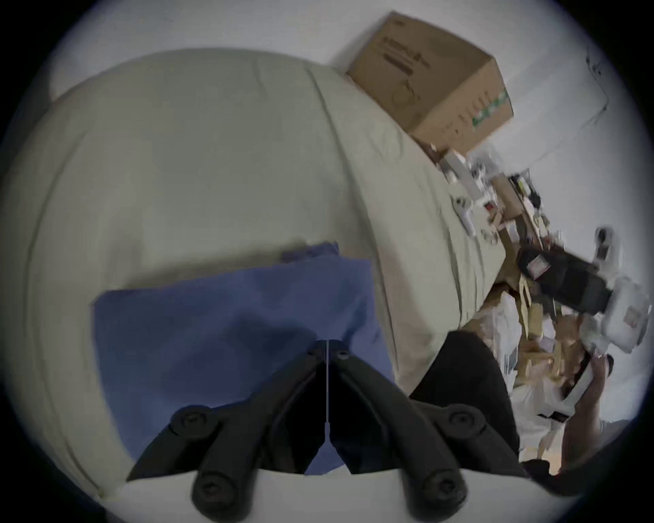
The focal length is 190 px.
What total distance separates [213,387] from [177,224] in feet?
0.464

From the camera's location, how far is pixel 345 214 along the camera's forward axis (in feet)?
0.786

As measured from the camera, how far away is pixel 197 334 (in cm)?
11.0

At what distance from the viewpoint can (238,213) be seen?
0.571ft

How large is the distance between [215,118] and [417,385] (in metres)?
0.463

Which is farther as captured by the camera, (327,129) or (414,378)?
(327,129)

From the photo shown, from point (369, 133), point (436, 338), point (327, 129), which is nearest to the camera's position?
point (436, 338)

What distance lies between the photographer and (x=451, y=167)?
0.715 meters

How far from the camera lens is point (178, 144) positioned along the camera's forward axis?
16.4cm

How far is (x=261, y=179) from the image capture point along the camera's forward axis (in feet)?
0.659

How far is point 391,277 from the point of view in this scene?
23.7cm

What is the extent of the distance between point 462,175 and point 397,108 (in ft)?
1.360

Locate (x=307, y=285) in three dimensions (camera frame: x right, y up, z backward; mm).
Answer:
(-16, -18, -150)

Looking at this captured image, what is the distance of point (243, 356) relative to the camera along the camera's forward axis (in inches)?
4.79

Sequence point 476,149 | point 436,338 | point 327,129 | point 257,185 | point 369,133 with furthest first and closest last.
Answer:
1. point 476,149
2. point 369,133
3. point 327,129
4. point 436,338
5. point 257,185

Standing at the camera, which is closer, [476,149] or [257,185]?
[257,185]

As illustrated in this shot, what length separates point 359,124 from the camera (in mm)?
391

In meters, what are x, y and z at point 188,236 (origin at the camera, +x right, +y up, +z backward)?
(-0.123, 0.023, -0.143)

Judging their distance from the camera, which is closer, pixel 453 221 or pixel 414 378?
pixel 414 378

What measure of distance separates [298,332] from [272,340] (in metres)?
0.020

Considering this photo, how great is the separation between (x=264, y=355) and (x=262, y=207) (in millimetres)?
141

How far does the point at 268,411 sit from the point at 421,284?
0.266 meters

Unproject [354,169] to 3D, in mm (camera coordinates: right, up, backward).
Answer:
(44, 153, -292)
